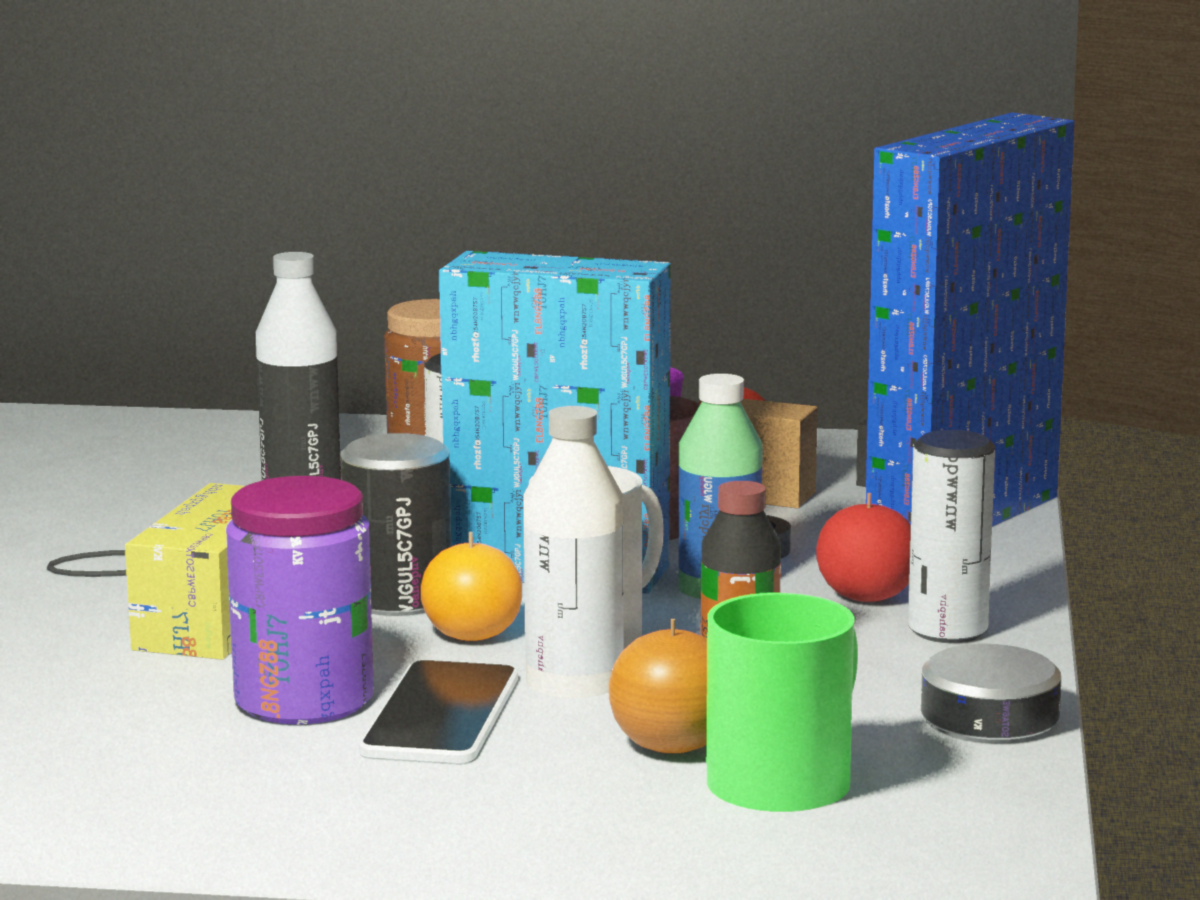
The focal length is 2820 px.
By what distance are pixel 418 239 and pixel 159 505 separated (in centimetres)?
43.4

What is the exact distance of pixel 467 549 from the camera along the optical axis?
1.86 meters

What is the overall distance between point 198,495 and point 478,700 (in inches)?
11.74

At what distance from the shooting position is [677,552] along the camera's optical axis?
2045 millimetres

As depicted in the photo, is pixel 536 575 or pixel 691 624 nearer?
pixel 536 575

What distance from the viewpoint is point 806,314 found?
2.46 metres

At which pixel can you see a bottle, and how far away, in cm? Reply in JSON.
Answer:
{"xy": [297, 377], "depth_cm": 211.1}

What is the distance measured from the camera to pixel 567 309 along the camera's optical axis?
1.92 metres

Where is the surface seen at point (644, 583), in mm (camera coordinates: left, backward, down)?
(-30, -1903, 90)

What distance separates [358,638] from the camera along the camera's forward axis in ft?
5.70

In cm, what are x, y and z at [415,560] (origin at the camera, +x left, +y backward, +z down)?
(12.5, -190.8, 7.5)

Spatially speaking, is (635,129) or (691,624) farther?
(635,129)

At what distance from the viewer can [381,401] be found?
2528mm

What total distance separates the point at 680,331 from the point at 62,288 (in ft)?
1.83

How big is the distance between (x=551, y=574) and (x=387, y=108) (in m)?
0.80

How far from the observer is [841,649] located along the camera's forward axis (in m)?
1.60

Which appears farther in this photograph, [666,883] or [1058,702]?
[1058,702]

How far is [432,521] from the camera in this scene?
190.8cm
